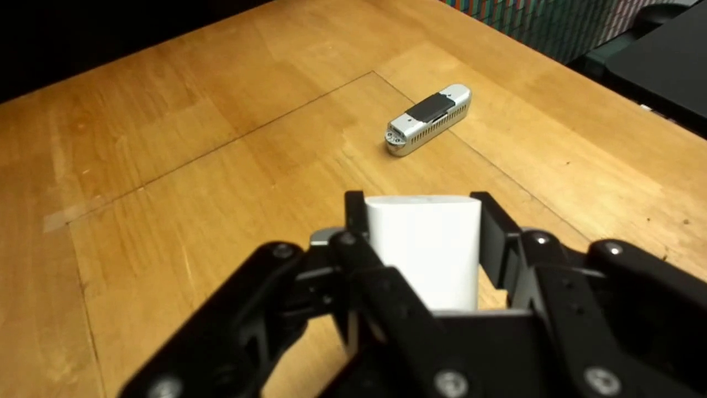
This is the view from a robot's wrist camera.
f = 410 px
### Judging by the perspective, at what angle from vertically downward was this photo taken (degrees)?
40°.

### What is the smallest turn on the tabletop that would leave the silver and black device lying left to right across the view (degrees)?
36°.

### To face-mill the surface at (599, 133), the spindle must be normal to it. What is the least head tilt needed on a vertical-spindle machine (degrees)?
0°.

